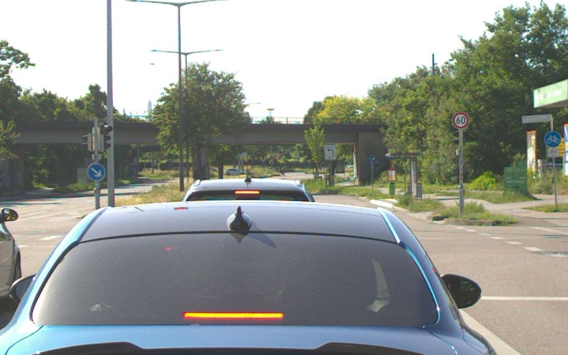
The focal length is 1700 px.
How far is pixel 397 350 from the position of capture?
4793 mm

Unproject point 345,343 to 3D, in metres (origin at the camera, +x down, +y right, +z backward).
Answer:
(0.47, 0.18, -4.84)

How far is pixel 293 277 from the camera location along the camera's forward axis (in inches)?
186

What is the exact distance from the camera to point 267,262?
4.97 m

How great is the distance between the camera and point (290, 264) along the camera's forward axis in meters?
5.16

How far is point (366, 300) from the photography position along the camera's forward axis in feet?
16.5

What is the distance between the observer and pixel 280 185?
51.2 feet

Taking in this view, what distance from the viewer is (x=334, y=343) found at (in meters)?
4.81

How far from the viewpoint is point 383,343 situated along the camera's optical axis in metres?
4.87

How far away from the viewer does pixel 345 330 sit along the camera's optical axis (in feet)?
15.8

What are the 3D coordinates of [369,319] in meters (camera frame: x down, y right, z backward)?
(0.41, 0.25, -4.96)
